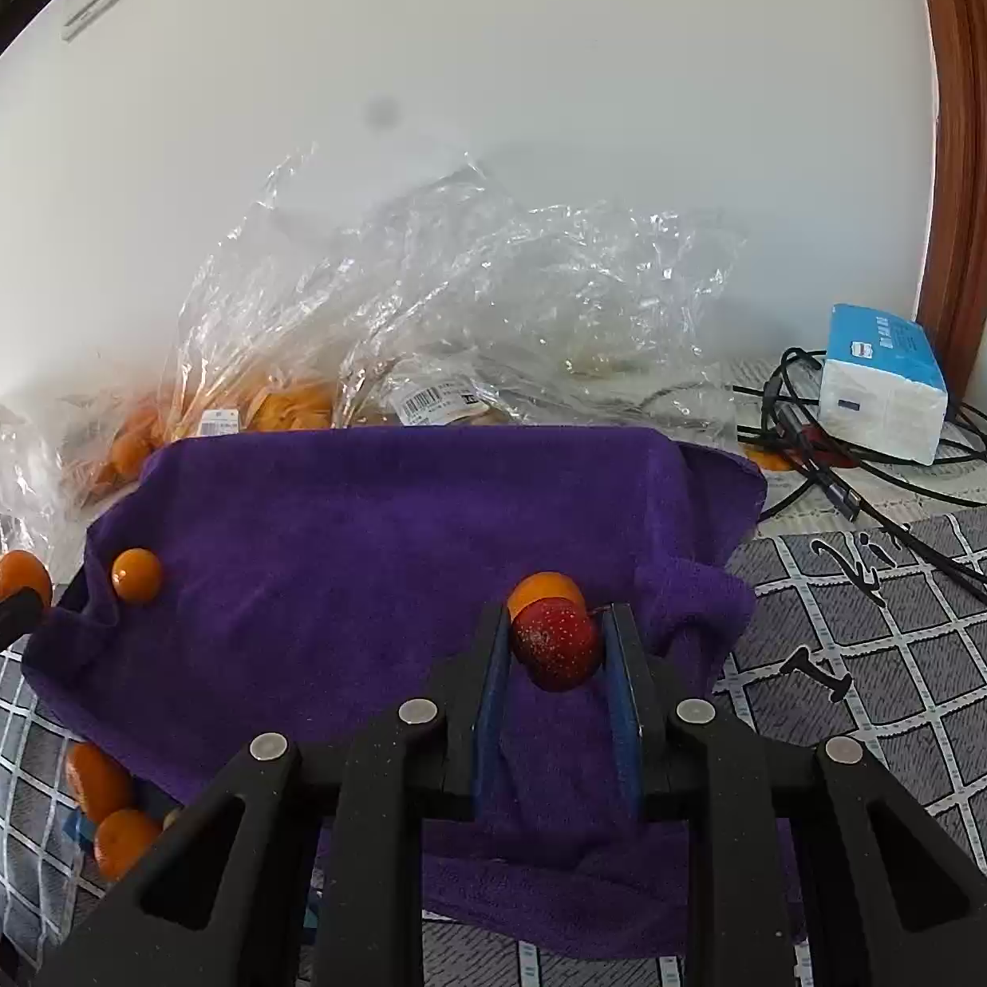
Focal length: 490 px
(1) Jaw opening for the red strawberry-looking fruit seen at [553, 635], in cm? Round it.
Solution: It's about 2 centimetres across.
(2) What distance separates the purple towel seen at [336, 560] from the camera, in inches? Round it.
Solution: Estimated at 9 inches.
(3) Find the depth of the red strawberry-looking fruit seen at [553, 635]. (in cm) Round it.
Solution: Close to 11 centimetres.
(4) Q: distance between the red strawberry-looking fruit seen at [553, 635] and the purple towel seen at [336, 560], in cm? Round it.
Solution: ~16 centimetres
